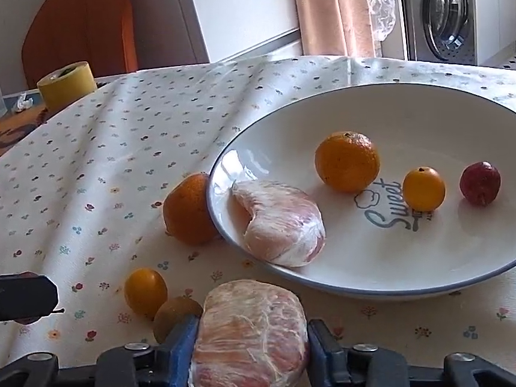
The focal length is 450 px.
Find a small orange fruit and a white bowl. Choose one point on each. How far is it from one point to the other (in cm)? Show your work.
Small orange fruit: pixel (347, 157), depth ≈ 26.0 cm
White bowl: pixel (390, 252), depth ≈ 23.1 cm
Gap across the image ≈ 5.7 cm
Depth gap = 26.0 - 23.1 = 2.9 cm
Straight-line distance = sqrt(gap across the image^2 + depth gap^2) = sqrt(5.7^2 + 2.9^2) = 6.4 cm
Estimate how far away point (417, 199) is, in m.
0.243
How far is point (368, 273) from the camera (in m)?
0.223
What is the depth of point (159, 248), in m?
0.282
